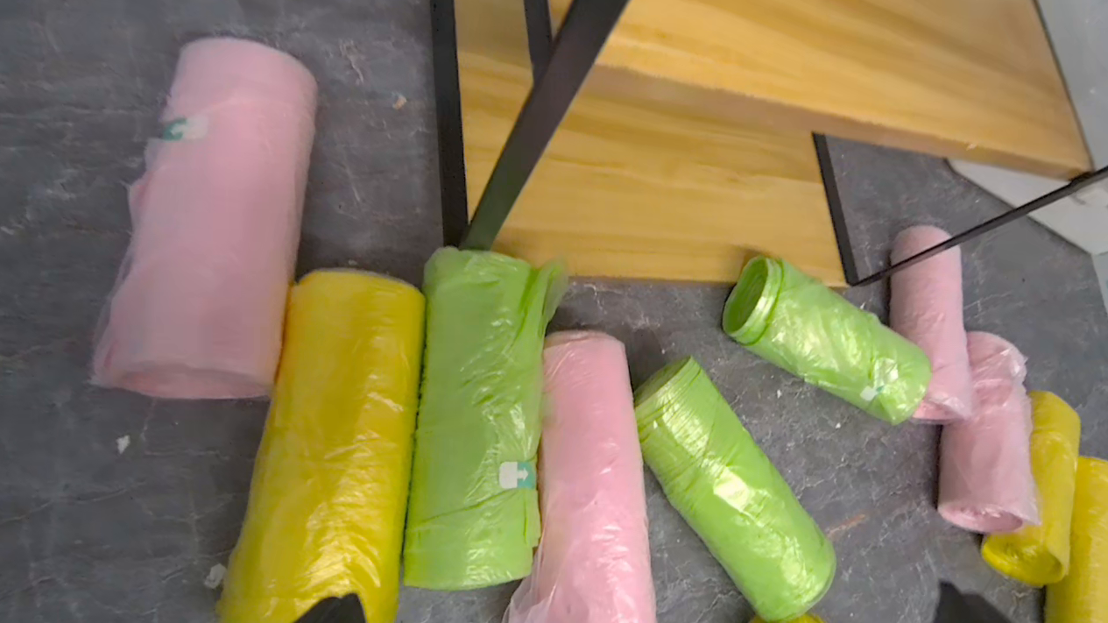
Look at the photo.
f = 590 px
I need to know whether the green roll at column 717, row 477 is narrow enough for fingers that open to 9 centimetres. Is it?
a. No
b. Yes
b.
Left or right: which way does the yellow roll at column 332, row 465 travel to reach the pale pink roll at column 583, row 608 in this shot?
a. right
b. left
a.
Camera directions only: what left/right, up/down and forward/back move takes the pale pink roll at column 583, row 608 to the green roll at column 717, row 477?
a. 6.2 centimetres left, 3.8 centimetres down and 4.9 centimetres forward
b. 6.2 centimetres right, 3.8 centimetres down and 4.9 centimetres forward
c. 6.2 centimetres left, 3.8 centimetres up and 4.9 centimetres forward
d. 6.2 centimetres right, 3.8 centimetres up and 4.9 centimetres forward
d.
